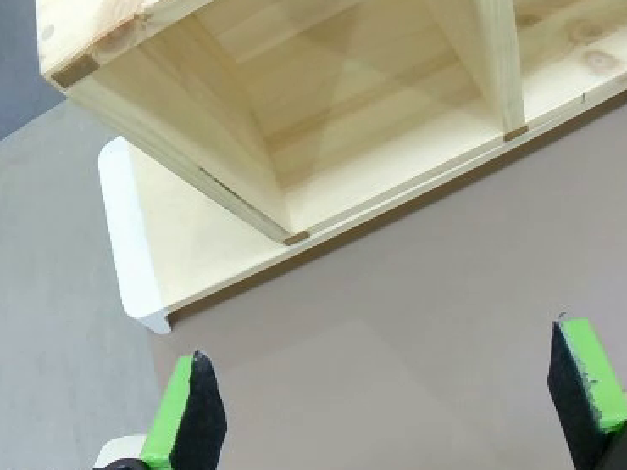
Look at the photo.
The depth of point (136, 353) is 1.4 m.
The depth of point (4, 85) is 1.9 m.
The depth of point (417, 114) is 0.5 m.
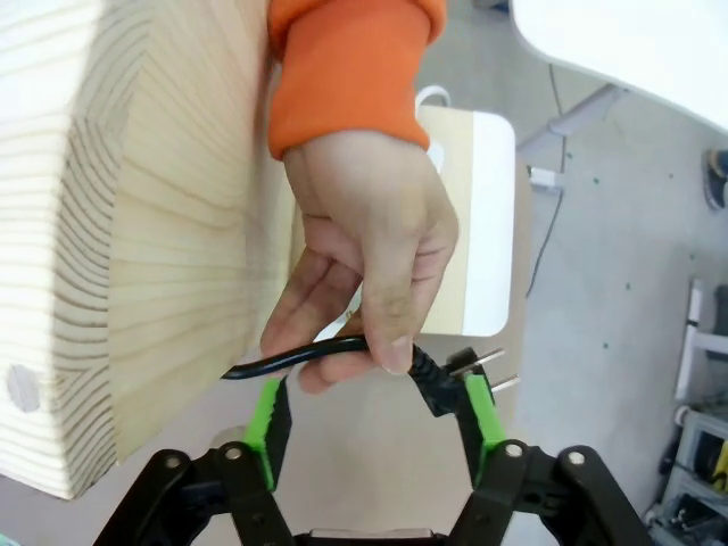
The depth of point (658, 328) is 1.4 m.
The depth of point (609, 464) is 1.4 m.
